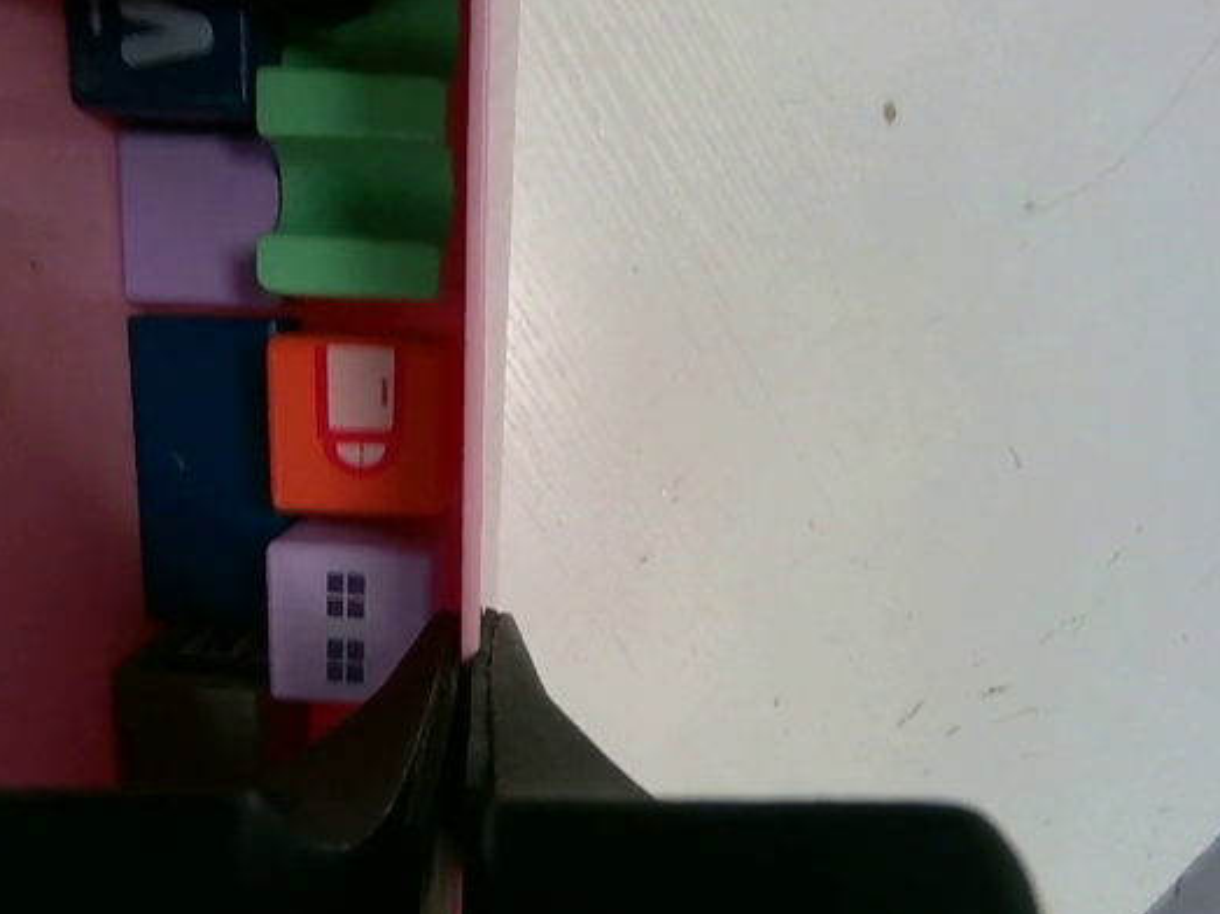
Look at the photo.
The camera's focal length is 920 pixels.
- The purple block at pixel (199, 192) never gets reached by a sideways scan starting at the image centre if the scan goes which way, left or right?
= right
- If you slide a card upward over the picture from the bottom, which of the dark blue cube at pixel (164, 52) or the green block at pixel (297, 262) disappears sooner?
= the green block
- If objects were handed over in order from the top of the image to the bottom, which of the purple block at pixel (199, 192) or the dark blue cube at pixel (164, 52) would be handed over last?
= the purple block
